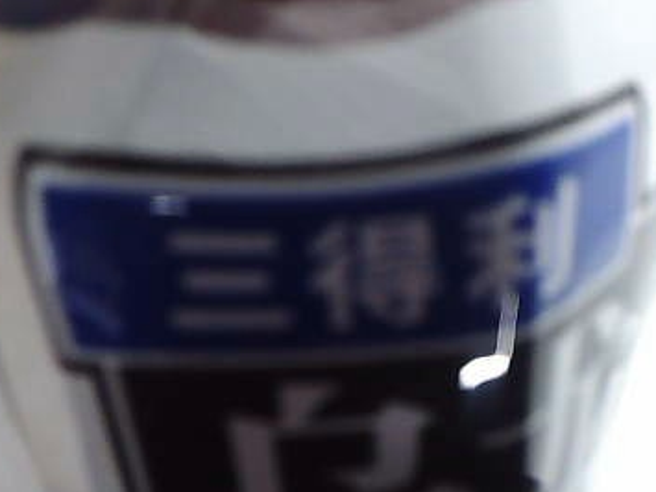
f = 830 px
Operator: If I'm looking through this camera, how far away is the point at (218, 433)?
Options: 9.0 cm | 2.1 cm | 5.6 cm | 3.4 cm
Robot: 9.0 cm
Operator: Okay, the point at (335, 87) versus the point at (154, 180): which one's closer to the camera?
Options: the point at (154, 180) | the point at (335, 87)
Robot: the point at (154, 180)
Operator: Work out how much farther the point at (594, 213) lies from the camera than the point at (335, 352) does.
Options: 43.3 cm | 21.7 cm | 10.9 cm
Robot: 21.7 cm
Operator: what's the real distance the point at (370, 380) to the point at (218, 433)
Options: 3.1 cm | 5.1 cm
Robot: 3.1 cm
